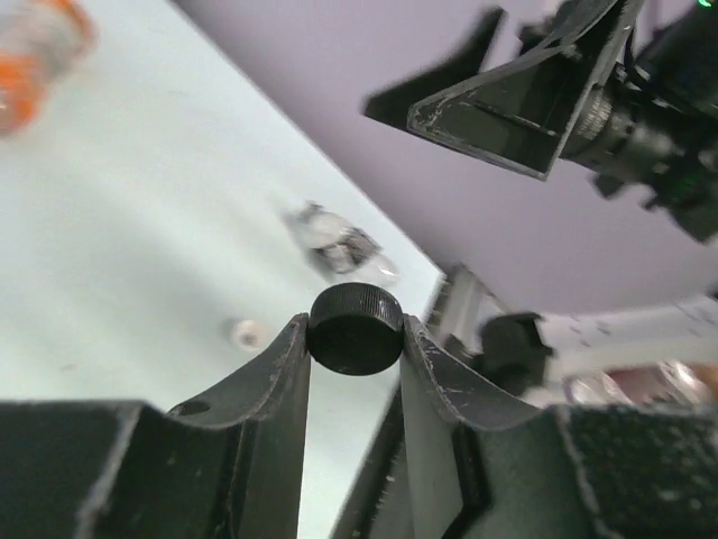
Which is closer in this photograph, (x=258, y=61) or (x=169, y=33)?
(x=169, y=33)

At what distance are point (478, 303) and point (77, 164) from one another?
2.048ft

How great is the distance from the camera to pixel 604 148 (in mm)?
285

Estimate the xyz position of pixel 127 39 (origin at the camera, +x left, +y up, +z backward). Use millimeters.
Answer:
(316, 312, -582)

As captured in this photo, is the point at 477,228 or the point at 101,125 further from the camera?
the point at 477,228

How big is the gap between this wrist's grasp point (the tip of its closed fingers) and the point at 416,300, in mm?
523

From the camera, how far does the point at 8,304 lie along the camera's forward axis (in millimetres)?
316

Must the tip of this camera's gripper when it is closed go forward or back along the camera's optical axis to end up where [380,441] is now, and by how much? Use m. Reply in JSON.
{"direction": "back", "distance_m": 0.102}

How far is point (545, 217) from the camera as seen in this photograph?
728 millimetres

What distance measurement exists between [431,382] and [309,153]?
66.9cm

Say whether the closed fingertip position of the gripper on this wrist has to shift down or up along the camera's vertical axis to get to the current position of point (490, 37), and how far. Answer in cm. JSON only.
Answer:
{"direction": "up", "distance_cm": 18.3}

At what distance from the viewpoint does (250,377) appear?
0.299 feet

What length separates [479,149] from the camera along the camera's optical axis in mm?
234

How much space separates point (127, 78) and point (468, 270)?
24.27 inches

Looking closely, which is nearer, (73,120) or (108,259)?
(108,259)

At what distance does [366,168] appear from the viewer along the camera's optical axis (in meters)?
0.796

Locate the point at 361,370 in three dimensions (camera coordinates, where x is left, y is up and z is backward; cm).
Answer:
(0.0, -3.0, -13.7)

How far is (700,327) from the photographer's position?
0.427 meters

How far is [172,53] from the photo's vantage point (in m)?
0.632

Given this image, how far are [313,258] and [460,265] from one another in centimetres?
35.5

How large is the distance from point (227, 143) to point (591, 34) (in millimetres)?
481

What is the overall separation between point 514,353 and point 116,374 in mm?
387

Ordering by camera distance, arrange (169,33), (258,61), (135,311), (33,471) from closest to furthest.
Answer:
(33,471), (135,311), (169,33), (258,61)

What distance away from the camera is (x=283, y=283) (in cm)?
50.6

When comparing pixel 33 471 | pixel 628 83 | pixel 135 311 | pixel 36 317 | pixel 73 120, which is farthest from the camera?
pixel 73 120

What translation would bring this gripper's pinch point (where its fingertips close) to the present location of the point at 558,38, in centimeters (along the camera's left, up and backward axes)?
(-10.0, 13.5, -6.9)

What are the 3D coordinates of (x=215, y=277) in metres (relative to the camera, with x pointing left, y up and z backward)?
(0.151, -0.005, -0.450)
